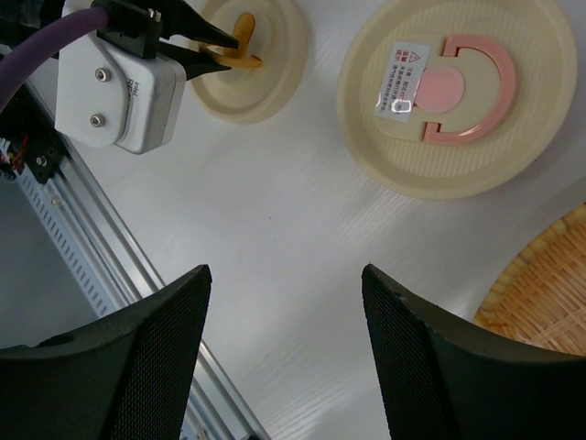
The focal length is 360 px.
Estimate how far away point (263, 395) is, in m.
0.350
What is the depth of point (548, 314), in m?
0.221
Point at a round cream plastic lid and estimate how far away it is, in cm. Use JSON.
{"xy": [485, 156], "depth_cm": 18.1}
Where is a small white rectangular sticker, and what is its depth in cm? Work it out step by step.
Pixel: (401, 82)
Edge pixels: (390, 119), (412, 43)
Size in the image = √((412 − 390)² + (119 − 43)²) = 79 px
Real size ≈ 4.0 cm
Depth = focal length × real size ÷ size in the image = 360 × 4.0 ÷ 79 = 18.2 cm
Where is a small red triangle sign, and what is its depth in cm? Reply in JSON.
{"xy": [413, 56], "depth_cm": 18.8}
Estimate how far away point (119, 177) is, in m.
0.413
